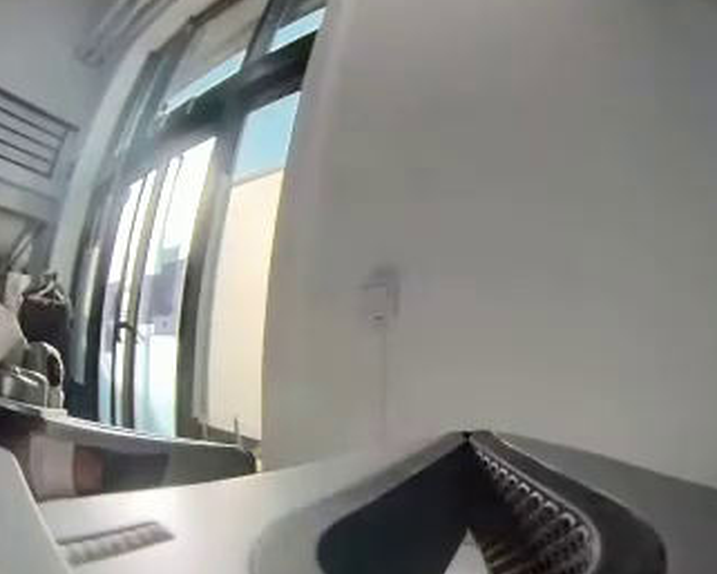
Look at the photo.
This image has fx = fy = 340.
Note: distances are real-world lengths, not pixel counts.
dist point (709, 79) to point (671, 144):
9.0 inches
foreground pick, point (447, 88) vs point (472, 374):
point (472, 374)
depth to point (671, 144):
18.1 inches
point (709, 79) range from camera:
15.9 inches
measured depth of point (488, 166):
27.6 inches
3D dist point (164, 340) to point (488, 166):
76.2 inches
point (164, 340) z distance from camera:
75.4 inches
